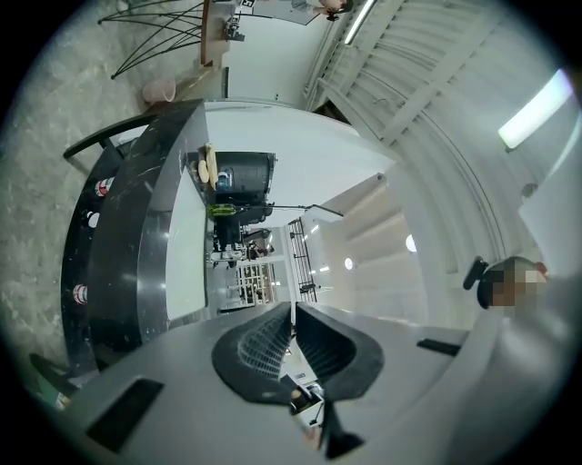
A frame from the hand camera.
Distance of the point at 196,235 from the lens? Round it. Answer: About 47 cm from the camera.
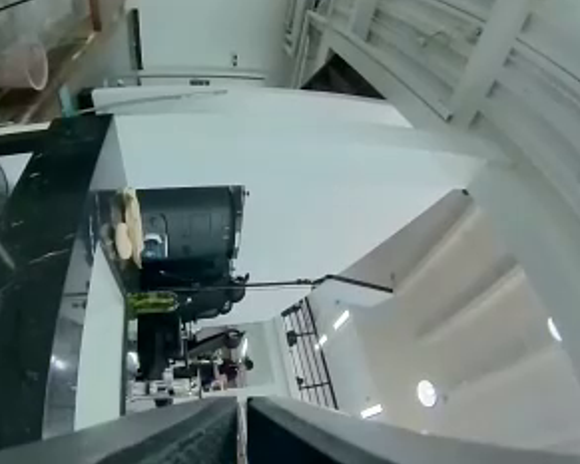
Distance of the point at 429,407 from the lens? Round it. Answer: About 540 cm from the camera.
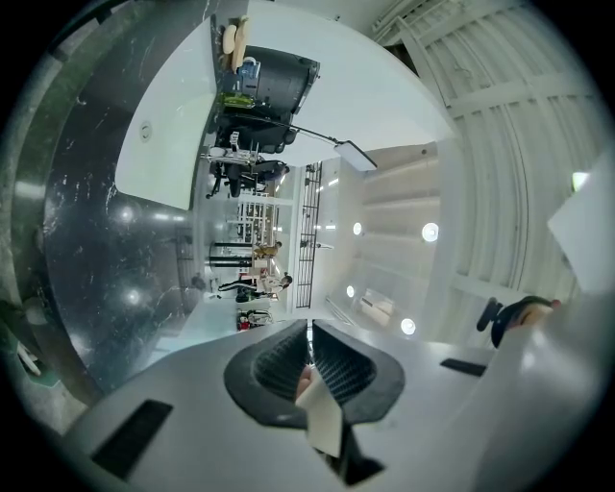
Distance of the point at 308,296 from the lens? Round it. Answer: About 680 cm from the camera.
